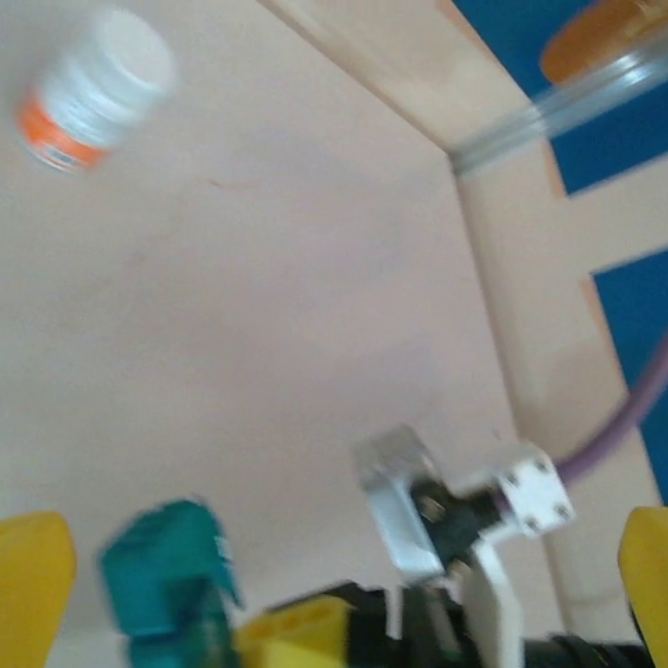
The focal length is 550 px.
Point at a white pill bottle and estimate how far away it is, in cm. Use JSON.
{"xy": [105, 84], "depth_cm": 24.5}
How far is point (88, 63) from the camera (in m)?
0.242
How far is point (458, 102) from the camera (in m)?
0.722
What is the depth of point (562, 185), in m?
0.742
